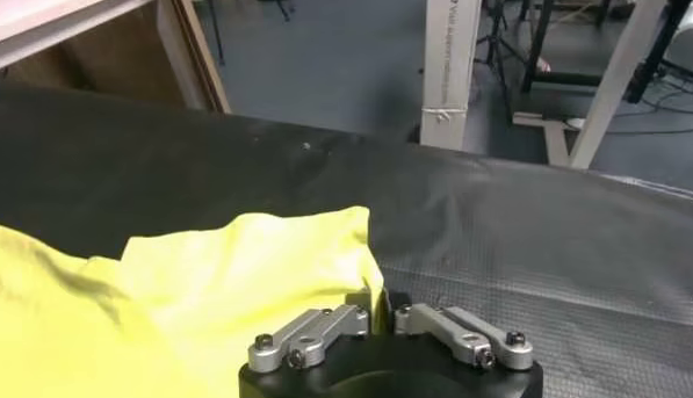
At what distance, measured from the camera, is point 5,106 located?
42.9cm

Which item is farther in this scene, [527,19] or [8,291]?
[527,19]

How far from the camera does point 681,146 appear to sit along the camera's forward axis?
1.544 metres

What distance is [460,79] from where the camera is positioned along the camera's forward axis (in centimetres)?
92.0

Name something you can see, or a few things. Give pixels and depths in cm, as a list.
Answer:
- fabric (253, 279): 23.8 cm

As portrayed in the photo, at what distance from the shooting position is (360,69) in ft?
7.267

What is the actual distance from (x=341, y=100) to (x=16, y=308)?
1.849 meters

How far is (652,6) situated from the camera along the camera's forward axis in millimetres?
901

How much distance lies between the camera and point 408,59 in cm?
226.3

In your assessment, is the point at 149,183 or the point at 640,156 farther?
the point at 640,156

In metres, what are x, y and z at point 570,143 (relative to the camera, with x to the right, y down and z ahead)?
(0.929, -0.231, 1.554)

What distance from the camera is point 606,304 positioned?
8.26 inches

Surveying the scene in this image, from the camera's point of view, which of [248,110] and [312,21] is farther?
[312,21]

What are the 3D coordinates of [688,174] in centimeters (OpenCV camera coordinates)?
(132.3, -9.5, 142.5)

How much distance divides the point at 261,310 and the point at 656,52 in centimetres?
212.3

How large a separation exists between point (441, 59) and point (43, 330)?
881 mm

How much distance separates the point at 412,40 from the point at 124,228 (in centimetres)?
248.7

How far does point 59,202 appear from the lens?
0.307 m
